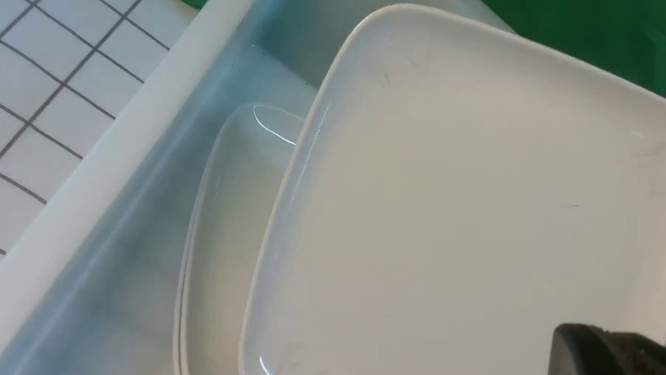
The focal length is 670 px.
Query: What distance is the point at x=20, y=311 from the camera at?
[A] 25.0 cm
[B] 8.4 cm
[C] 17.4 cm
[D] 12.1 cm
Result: A
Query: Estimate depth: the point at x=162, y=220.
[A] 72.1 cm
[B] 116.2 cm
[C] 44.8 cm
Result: C
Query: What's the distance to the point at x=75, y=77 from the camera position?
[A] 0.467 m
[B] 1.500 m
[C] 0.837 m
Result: A
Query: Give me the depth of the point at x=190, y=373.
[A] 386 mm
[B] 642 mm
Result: A
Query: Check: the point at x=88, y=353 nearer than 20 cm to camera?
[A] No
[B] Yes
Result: A
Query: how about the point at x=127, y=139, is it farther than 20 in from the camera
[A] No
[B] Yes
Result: A
